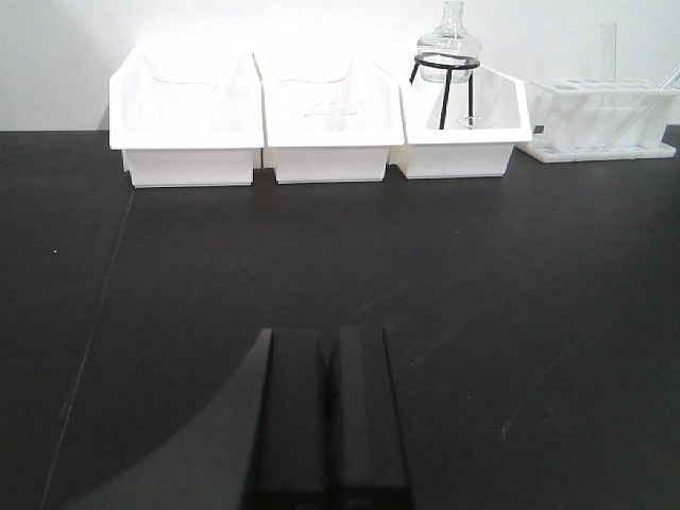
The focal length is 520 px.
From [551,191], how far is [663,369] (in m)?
0.305

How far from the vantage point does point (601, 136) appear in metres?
0.752

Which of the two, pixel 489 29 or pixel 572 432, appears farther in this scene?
pixel 489 29

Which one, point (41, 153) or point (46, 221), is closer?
point (46, 221)

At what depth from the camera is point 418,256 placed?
1.586 ft

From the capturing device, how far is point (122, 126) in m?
0.542

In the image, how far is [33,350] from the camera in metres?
0.350

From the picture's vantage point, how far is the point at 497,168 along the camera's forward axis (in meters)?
0.663

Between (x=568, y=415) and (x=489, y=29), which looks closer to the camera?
(x=568, y=415)

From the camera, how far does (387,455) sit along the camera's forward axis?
0.249 feet

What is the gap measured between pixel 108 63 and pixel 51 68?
72 millimetres

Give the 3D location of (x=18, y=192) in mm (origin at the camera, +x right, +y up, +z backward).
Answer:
(-324, 41, -557)

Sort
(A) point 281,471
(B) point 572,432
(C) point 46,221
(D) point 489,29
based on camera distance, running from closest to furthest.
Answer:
1. (A) point 281,471
2. (B) point 572,432
3. (C) point 46,221
4. (D) point 489,29

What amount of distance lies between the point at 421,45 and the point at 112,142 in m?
0.380

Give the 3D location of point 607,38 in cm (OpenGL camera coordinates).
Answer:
(44.0, 30.4, -83.2)

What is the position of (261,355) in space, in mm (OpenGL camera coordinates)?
(-13, -24, -104)

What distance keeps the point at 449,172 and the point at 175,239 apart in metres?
0.344

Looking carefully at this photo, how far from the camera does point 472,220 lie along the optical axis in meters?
0.555

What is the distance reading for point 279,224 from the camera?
1.722 feet

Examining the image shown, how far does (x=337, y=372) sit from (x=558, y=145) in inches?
29.17

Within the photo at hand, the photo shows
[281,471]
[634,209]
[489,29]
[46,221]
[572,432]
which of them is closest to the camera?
[281,471]

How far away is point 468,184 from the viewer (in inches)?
25.28

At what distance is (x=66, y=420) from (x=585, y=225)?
1.649 ft
